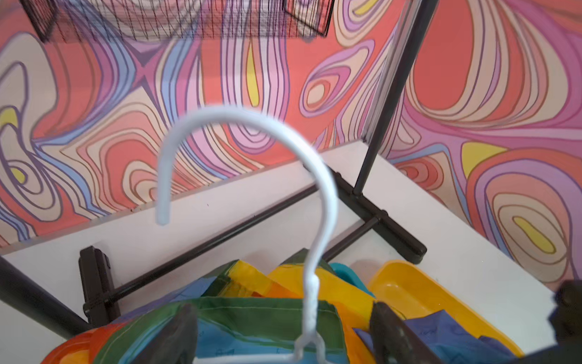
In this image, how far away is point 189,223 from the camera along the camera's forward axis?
0.546 m

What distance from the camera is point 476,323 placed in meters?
0.408

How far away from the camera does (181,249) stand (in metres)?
0.496

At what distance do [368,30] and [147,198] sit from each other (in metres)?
0.723

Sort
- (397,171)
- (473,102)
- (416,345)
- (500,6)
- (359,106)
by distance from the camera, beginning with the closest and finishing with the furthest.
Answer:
(416,345) → (500,6) → (473,102) → (397,171) → (359,106)

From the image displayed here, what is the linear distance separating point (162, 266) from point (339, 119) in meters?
0.646

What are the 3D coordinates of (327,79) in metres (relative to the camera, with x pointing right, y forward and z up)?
(0.103, 0.689, 0.277)

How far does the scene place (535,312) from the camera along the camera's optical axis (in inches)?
19.16

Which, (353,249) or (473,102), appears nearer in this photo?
(353,249)

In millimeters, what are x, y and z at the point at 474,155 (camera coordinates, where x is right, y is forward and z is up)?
(482, 641, 65)

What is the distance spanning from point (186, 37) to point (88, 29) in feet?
0.498

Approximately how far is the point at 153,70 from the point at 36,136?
0.226 meters

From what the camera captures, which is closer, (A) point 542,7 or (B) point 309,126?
(A) point 542,7

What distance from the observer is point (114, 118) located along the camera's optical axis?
18.07 inches

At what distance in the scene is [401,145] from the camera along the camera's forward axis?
82.9cm

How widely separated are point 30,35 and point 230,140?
0.380 m

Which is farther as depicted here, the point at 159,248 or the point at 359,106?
the point at 359,106

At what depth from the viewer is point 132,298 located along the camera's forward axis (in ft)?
1.362

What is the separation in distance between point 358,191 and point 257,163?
30.8 centimetres

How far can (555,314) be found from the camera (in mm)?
152

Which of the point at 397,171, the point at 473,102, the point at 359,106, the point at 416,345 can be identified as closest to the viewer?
the point at 416,345

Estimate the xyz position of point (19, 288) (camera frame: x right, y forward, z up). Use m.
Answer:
(-0.240, 0.201, -0.088)

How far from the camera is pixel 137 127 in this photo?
49.0 centimetres
